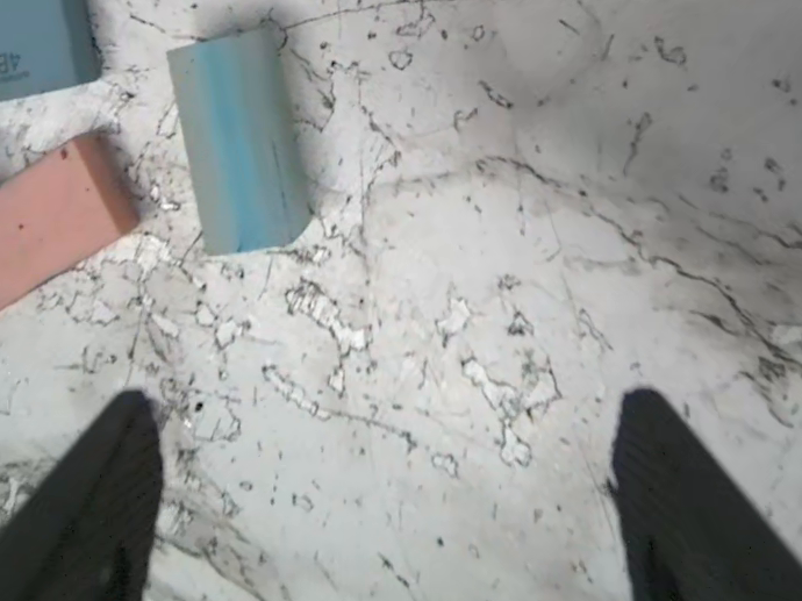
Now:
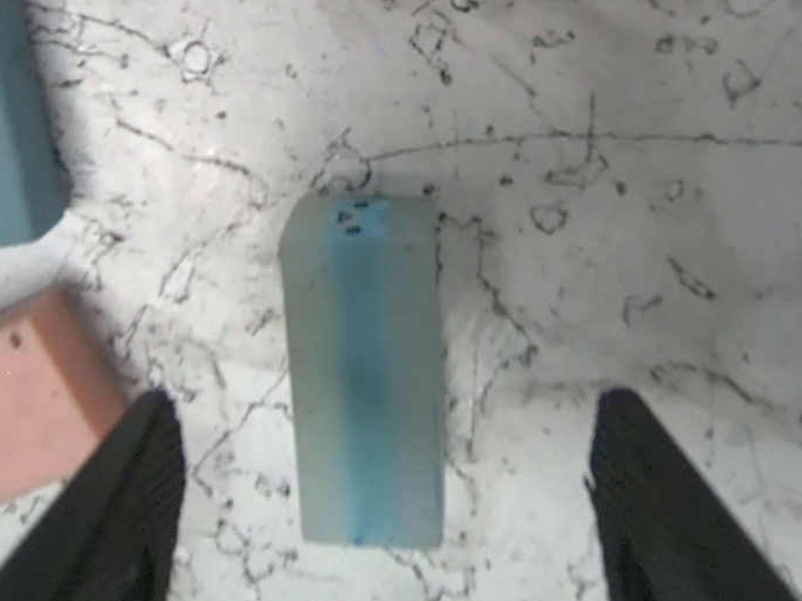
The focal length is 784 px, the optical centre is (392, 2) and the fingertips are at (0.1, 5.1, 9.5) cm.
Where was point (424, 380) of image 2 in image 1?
[264, 129]
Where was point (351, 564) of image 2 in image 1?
[286, 324]
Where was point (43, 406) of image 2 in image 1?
[80, 198]
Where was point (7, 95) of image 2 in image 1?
out of view
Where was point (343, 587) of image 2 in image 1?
[282, 348]
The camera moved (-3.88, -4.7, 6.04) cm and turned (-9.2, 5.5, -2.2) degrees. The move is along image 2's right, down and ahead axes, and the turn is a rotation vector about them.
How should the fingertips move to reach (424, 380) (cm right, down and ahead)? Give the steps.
Same point in image 1: (264, 129)
Lens distortion: small
Without the rotation = (264, 129) rotated by (9.2, -5.5, 2.2) degrees = (185, -3)
Shift in y = -3 − 380 = -383 px
Pixels from centre = -3 − 2 = -5 px
Depth = (focal length × move down − pixels from centre × move ahead) ÷ shift = (784 × (-4.7) − (-5) × 6.04) ÷ (-383) = (-3684.8 − (-30.2)) ÷ (-383) = -3654.6 ÷ (-383) = 9.5 cm
Right of the camera ≈ 0.4 cm
Down from the camera ≈ 4.3 cm
From the fingertips = (right, down, depth) − fingertips = (0.4, 4.3, 9.5) − (0.1, 5.1, 9.5) = (0.3, -0.8, 0.0) cm
Between the fingers? yes
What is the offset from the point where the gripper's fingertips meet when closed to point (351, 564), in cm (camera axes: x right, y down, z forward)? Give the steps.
Same point in image 1: (286, 324)
Lens distortion: small
Without the rotation = (286, 324) rotated by (9.2, -5.5, 2.2) degrees = (206, 184)
Shift in y = 184 − 564 = -380 px
Pixels from centre = 184 − 2 = 182 px
Depth = (focal length × move down − pixels from centre × move ahead) ÷ shift = (784 × (-4.7) − 182 × 6.04) ÷ (-380) = (-3684.8 − 1099.28) ÷ (-380) = -4784.08 ÷ (-380) = 12.6 cm
Right of the camera ≈ -0.6 cm
Down from the camera ≈ 8.4 cm
From the fingertips = (right, down, depth) − fingertips = (-0.6, 8.4, 12.6) − (0.1, 5.1, 9.5) = (-0.7, 3.3, 3.1) cm
Between the fingers? no
